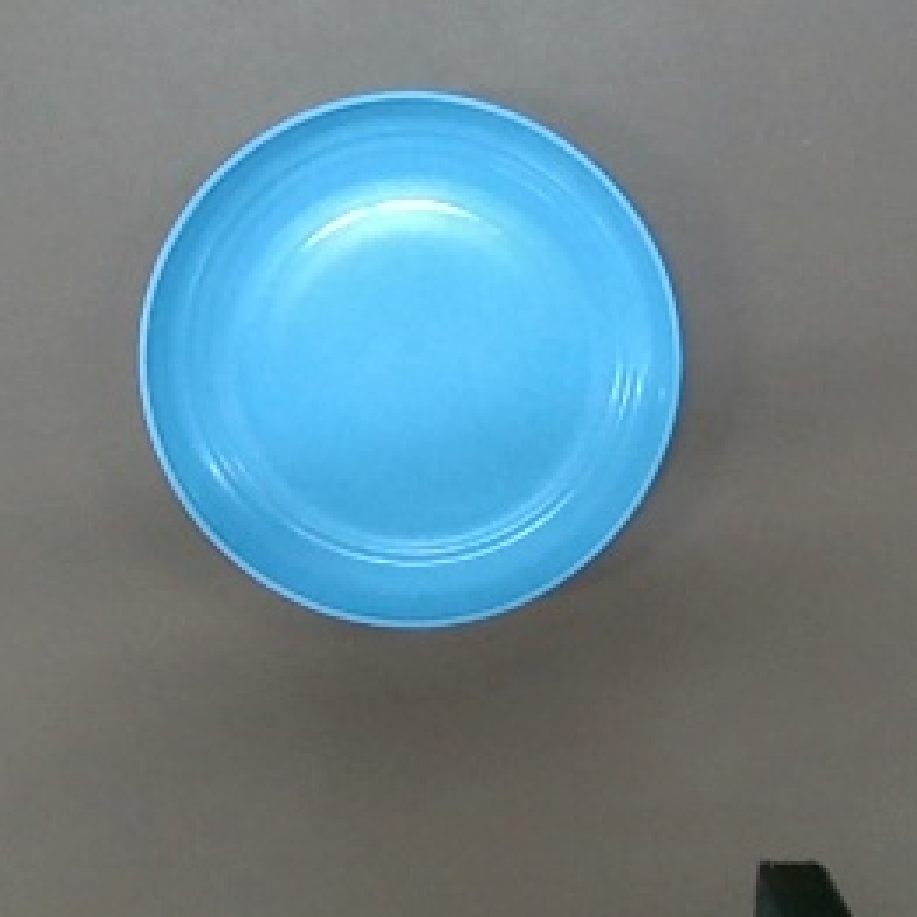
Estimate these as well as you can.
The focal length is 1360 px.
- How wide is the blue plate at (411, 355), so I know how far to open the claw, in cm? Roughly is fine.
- 20 centimeters
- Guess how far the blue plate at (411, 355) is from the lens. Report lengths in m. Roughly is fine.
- 0.51 meters
